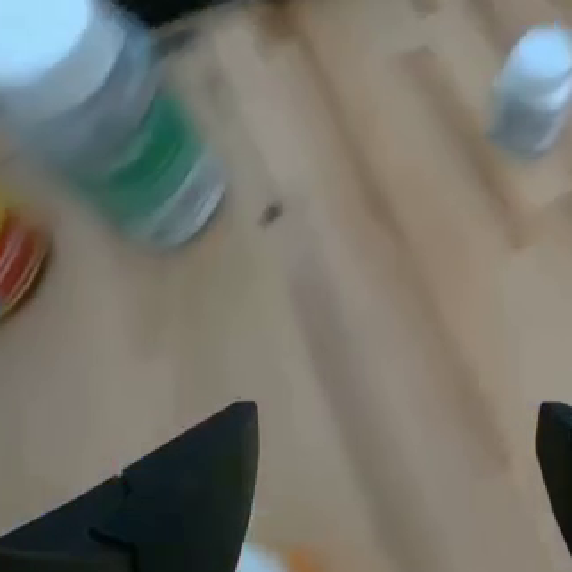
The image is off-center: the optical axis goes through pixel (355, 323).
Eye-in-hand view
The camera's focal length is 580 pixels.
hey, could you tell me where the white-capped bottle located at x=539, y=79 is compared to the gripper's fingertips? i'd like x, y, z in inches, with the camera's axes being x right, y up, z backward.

(4.4, 7.0, -10.4)

